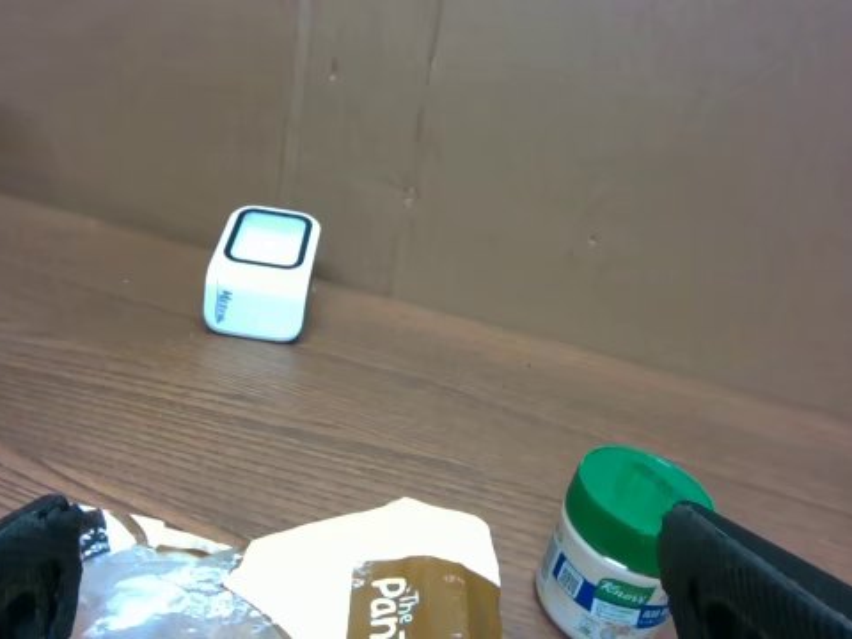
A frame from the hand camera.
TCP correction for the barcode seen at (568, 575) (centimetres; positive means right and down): [+9.0, +16.2]
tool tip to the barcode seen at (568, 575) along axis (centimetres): 13.3
